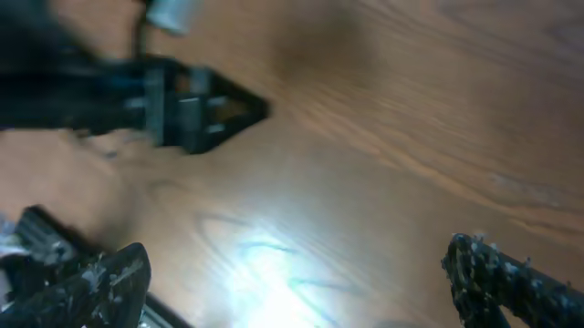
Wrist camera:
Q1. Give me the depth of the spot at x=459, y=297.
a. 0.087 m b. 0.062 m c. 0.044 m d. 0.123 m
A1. a

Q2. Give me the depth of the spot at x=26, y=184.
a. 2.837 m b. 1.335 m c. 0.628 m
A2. c

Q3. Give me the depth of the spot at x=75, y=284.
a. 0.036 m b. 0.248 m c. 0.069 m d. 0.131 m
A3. c

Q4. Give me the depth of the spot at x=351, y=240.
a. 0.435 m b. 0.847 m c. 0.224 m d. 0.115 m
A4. a

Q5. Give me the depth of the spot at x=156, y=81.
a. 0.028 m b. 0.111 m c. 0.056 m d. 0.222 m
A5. d

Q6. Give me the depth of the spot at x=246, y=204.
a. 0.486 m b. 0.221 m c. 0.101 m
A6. a

